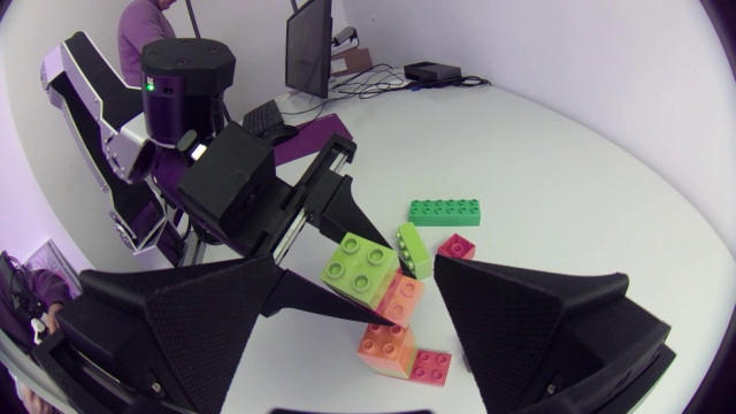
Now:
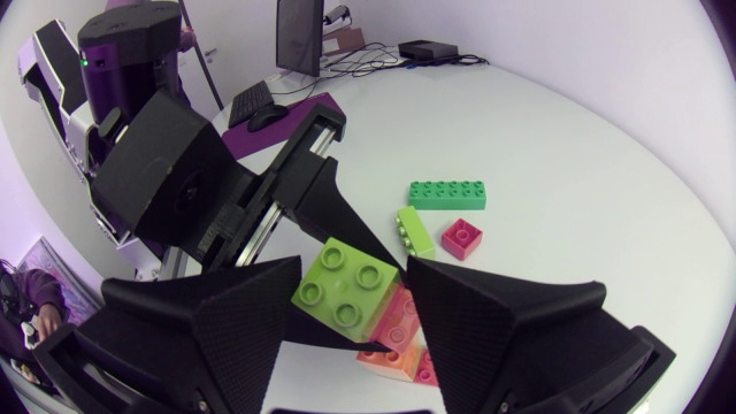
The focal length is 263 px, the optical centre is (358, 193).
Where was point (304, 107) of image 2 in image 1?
[313, 128]
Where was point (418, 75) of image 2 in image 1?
[422, 97]
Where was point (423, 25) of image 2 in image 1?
[428, 47]
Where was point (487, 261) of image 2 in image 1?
hidden
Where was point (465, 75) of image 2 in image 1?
[467, 96]
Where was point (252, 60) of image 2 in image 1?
[261, 79]
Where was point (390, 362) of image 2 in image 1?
[387, 355]
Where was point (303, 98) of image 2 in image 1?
[311, 118]
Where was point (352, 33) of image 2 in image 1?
[360, 54]
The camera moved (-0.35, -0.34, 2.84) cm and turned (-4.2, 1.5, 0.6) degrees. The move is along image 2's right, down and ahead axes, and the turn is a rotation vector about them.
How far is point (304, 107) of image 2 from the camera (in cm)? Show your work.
Match in image 1: (313, 128)
Lens distortion: small
Corrected for the turn = (313, 128) rotated by (4.2, -1.5, -0.6) degrees = (304, 107)
Shift in x = 304 - 304 = 0 px, too small to triangulate
Depth ≈ 70.1 cm
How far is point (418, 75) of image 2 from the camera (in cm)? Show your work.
Match in image 1: (422, 97)
Lens distortion: too large to triangulate
Depth ≈ 72.1 cm
